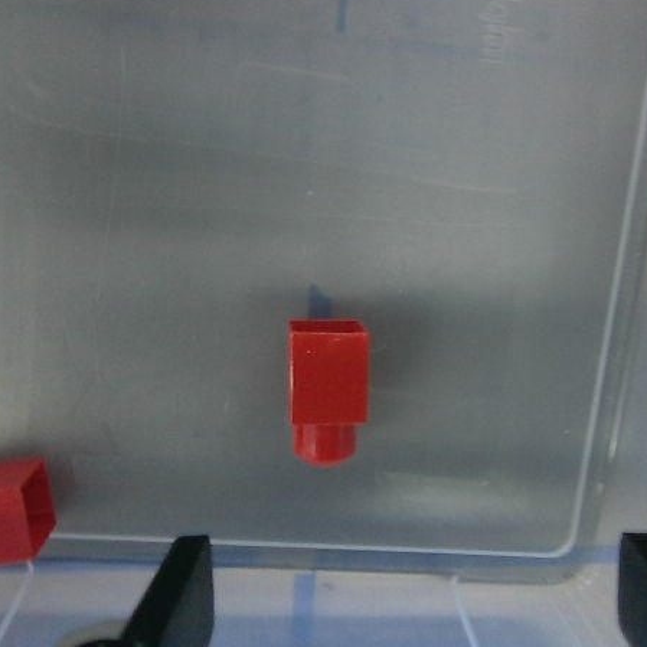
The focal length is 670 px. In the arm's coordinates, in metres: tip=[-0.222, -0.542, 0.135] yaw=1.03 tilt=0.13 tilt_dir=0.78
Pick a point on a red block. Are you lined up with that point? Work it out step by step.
Red block: pixel (330, 409)
Spot straight below the gripper: (364, 413)
Offset right in the picture ≈ -0.013 m
Offset up in the picture ≈ 0.003 m
Picture right, in the arm's axes = (cos(yaw), sin(yaw)) = (cos(1.03), sin(1.03)) = (0.515, 0.857)
Picture up, in the arm's axes = (-sin(yaw), cos(yaw)) = (-0.857, 0.515)
Move = offset right * picture right + offset up * picture up = -0.013 * (0.515, 0.857) + 0.003 * (-0.857, 0.515) = (-0.009, -0.010) m
New position = tip + move = (-0.222, -0.542) + (-0.009, -0.010) = (-0.231, -0.552) m
Length of the move = sqrt((-0.009)^2 + (-0.010)^2) = 0.013 m
Lined up (within 0.02 m)? 0.013 < 0.02, so yes
